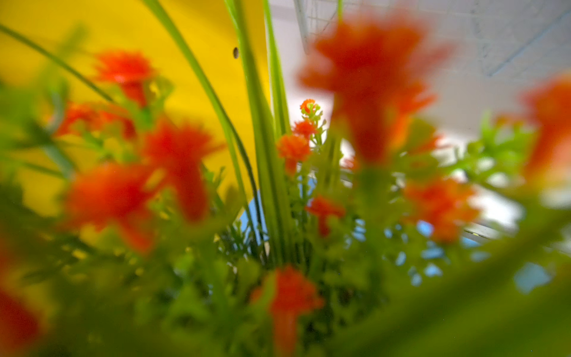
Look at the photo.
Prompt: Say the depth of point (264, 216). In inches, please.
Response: 3.8

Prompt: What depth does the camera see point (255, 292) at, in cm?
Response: 7.1

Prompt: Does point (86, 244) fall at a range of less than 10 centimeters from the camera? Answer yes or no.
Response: Yes.

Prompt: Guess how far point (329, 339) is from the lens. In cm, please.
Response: 6.2

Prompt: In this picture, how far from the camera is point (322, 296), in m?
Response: 0.078

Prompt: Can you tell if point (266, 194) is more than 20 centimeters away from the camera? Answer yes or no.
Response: No.

